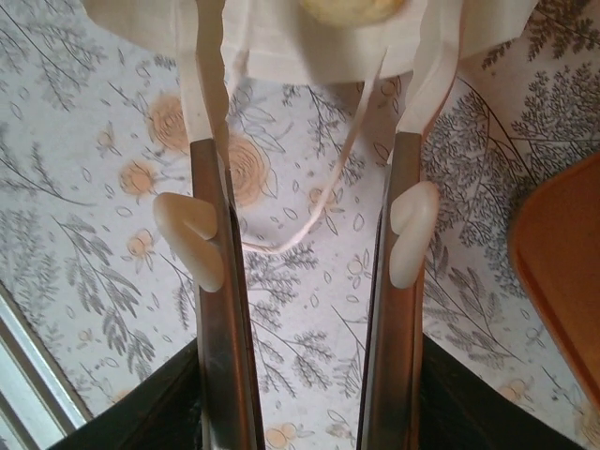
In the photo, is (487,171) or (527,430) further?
(487,171)

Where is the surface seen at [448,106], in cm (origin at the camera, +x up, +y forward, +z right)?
(6.1, 18.2, 7.4)

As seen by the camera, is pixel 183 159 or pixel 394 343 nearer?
pixel 394 343

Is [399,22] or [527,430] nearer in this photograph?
[527,430]

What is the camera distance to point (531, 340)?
0.621ft

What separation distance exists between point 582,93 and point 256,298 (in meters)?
0.194

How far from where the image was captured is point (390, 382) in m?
0.069

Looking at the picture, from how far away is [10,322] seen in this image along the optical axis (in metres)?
0.225

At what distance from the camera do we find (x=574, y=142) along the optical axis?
0.177 m

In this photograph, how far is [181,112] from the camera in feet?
0.653

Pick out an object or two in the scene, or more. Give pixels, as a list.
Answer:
- thin white string handle [319, 207]

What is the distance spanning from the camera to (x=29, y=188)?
0.215m

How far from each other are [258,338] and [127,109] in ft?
0.488

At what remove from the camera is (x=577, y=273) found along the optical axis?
0.180 metres

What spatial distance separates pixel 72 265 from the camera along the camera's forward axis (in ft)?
0.713

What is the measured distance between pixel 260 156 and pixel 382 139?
0.065 meters

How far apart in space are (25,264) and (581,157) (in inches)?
12.39

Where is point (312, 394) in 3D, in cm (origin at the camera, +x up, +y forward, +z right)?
(-9.4, 20.7, 0.6)
